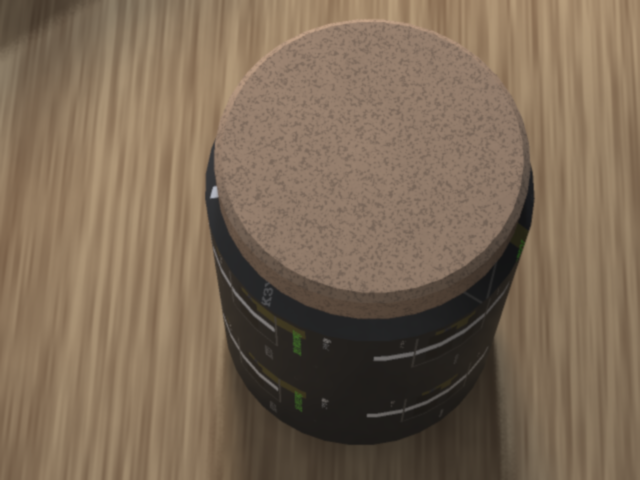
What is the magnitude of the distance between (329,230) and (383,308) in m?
0.023

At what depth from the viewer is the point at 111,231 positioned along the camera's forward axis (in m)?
0.508

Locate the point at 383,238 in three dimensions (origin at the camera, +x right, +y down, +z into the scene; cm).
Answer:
(1.6, 0.0, 37.3)

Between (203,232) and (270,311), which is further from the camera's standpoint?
(203,232)

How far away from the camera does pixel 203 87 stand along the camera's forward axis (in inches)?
20.86

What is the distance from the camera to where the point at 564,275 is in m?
0.503

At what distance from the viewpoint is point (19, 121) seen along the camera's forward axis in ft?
1.720

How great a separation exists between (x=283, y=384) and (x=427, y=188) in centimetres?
8.9

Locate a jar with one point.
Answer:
[366, 226]

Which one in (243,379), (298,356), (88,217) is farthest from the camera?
(88,217)

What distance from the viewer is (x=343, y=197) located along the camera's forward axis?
0.378 meters

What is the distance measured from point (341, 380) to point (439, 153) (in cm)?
7.3

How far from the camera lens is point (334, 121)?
38.6 cm

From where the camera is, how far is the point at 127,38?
0.537 meters

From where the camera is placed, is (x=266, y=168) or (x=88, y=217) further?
(x=88, y=217)

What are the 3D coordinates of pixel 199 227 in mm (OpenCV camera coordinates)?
(-40, -4, 509)

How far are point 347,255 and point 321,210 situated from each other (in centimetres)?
1.4

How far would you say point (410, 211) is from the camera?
0.376m
